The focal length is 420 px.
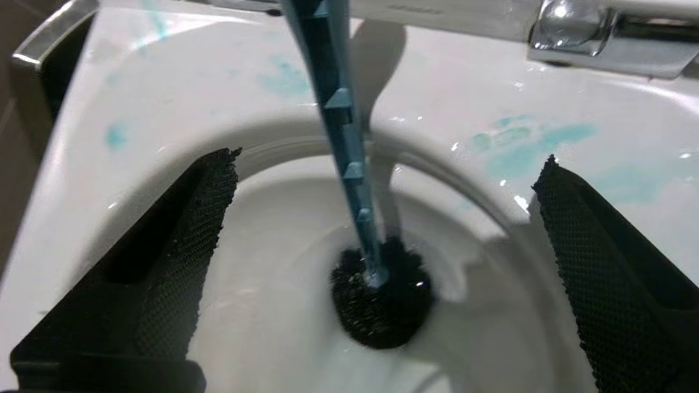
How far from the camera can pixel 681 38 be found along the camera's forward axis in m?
0.150

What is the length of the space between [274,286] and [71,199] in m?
0.149

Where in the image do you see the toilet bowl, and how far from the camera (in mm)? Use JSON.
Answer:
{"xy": [175, 99], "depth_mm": 241}

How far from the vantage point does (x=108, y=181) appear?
242mm

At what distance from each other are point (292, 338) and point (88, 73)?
0.761 ft

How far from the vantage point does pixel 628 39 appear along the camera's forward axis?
6.22 inches

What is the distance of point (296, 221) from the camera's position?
0.305 m

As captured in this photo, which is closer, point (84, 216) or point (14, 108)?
point (84, 216)

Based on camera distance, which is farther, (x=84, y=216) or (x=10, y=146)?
(x=10, y=146)

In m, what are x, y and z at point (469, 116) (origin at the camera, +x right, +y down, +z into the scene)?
(0.055, -0.037, 0.192)

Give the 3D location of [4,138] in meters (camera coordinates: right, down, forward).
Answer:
(-0.408, -0.068, 0.483)

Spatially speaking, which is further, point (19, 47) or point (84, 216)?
point (19, 47)

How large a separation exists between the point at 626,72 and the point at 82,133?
0.293m

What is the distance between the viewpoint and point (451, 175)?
20.1cm

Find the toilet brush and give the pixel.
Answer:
[345,152]

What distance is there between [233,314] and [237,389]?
0.054 metres

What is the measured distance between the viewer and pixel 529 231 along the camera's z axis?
18.1cm

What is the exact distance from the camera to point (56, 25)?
46.7 centimetres

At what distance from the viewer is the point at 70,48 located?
0.475m
